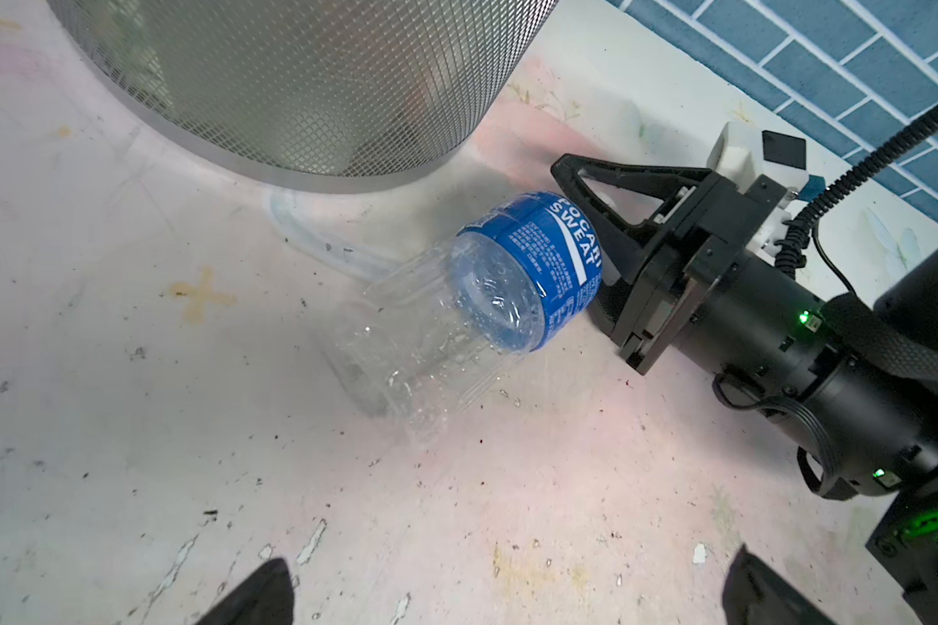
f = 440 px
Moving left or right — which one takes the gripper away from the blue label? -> Left.
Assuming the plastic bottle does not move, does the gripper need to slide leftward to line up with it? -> No.
